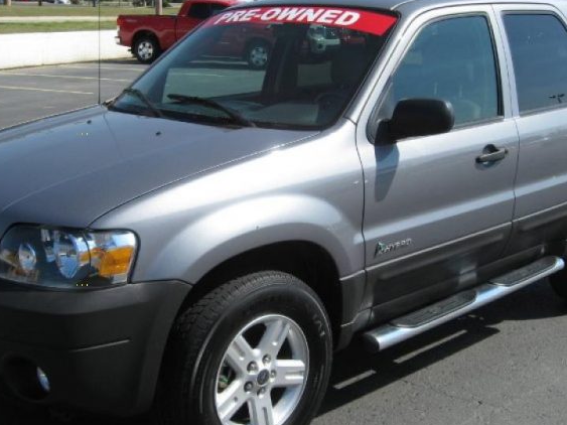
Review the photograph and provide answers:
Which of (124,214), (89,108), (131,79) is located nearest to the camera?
(124,214)

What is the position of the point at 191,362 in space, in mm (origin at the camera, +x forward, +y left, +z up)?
(2939, 319, -520)

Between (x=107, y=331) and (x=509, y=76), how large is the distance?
2.59m

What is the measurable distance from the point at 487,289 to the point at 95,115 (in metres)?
2.14

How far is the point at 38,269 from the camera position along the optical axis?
2813 mm

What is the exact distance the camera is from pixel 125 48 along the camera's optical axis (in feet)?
94.0

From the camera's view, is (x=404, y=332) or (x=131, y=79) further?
(x=131, y=79)

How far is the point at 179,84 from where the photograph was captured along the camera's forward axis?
4299 millimetres

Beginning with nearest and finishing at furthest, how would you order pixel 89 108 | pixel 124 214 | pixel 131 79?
1. pixel 124 214
2. pixel 89 108
3. pixel 131 79

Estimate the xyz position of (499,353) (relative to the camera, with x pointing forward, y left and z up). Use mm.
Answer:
(4584, -1167, -766)

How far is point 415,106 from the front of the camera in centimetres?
351

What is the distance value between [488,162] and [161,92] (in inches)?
65.3

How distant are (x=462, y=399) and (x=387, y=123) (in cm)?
138

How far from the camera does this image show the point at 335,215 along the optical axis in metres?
3.41

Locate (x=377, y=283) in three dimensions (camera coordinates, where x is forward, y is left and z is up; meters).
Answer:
(3.67, -0.41, -0.31)

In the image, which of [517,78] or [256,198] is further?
[517,78]

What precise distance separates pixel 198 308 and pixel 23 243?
0.64 metres

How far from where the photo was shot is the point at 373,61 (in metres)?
3.76

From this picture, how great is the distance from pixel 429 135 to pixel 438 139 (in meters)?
0.14

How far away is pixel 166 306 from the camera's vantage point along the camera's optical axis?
9.39 feet

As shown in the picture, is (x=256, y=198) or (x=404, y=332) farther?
(x=404, y=332)

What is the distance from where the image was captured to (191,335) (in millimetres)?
2935

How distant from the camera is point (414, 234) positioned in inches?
149
